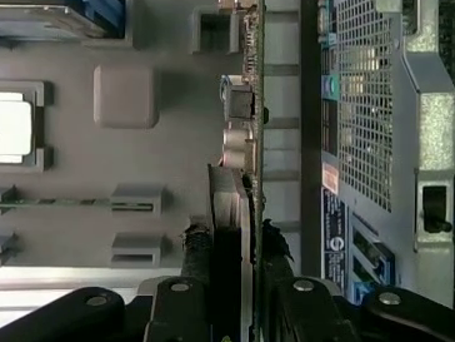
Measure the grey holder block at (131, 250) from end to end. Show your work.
True span ≈ 3.5 cm
Endpoints: (111, 250), (161, 250)
Apparent span = 161 - 111 = 50 px
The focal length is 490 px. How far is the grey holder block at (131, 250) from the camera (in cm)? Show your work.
Distance = focal length * true span / apparent span = 490 * 3.5 / 50 = 34.3 cm
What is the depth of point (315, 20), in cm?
35.0
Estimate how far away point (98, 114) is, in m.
0.22
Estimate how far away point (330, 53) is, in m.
0.33
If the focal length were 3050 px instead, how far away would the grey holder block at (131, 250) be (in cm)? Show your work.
Distance = focal length * true span / apparent span = 3050 * 3.5 / 50 = 213.5 cm
